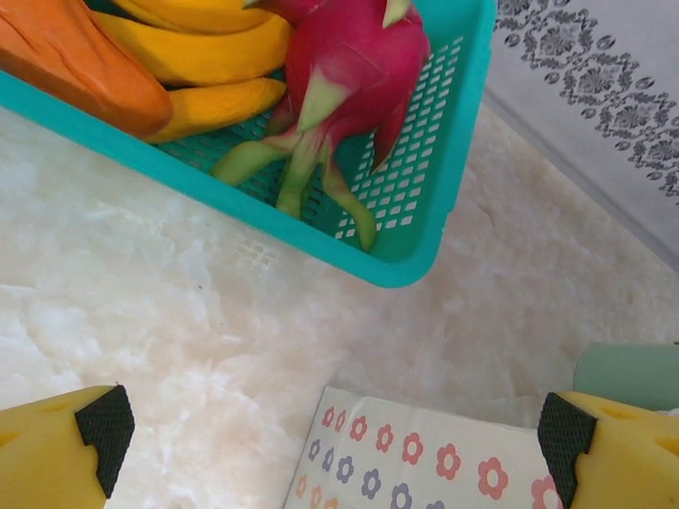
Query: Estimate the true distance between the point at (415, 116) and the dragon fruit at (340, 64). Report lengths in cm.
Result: Around 8.0 centimeters.
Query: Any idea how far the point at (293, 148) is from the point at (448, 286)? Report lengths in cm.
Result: Estimated: 18.8 centimeters.
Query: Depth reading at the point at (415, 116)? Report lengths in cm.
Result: 30.8 centimeters from the camera.
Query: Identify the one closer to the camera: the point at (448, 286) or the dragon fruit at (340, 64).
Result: It looks like the dragon fruit at (340, 64) is nearer.
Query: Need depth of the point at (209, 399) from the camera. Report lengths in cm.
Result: I'd say 27.2 centimeters.
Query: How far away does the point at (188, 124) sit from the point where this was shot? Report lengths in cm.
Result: That's 26.8 centimeters.
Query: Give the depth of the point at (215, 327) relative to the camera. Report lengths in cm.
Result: The depth is 28.3 centimeters.
